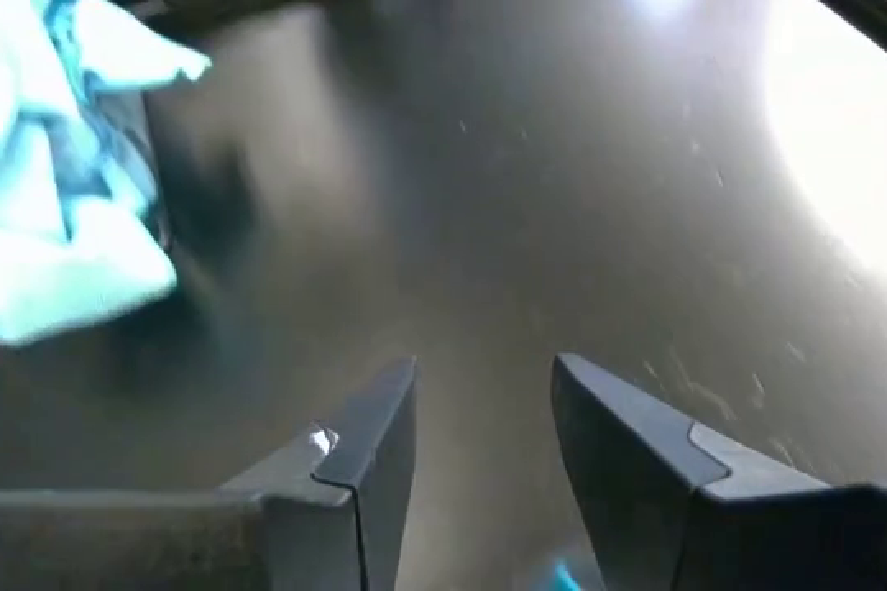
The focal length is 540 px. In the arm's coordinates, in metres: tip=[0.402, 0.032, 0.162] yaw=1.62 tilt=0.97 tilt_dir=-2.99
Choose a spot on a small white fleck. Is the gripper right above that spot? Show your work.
Small white fleck: pixel (324, 442)
Spot straight below the gripper: (523, 534)
Gap right in the image ≈ -0.021 m
Gap up in the image ≈ -0.023 m (measured parallel to the ground, though from here the point appears above the landing spot)
Image right, in the arm's axes = (cos(yaw), sin(yaw)) = (cos(1.62), sin(1.62)) = (-0.049, 0.999)
Image up, in the arm's axes = (-sin(yaw), cos(yaw)) = (-0.999, -0.049)
Move = gap right × image right + gap up × image up = -0.021 × (-0.049, 0.999) + (-0.023) × (-0.999, -0.049) = (0.024, -0.020) m
Target = tip + move = (0.402, 0.032) + (0.024, -0.020) = (0.426, 0.012) m
Length of the move = √(0.024² + (-0.020)²) = 0.031 m
Lined up (within 0.02 m)? 0.031 ≥ 0.02, so no
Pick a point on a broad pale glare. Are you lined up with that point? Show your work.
Broad pale glare: pixel (879, 148)
Spot straight below the gripper: (523, 534)
Gap right in the image ≈ 0.241 m
Gap up in the image ≈ 0.218 m
Image right, in the arm's axes = (cos(yaw), sin(yaw)) = (cos(1.62), sin(1.62)) = (-0.049, 0.999)
Image up, in the arm's axes = (-sin(yaw), cos(yaw)) = (-0.999, -0.049)
Move = gap right × image right + gap up × image up = 0.241 × (-0.049, 0.999) + 0.218 × (-0.999, -0.049) = (-0.230, 0.230) m
Target = tip + move = (0.402, 0.032) + (-0.230, 0.230) = (0.172, 0.262) m
Length of the move = √((-0.230)² + 0.230²) = 0.325 m
Lined up (within 0.02 m)? 0.325 ≥ 0.02, so no
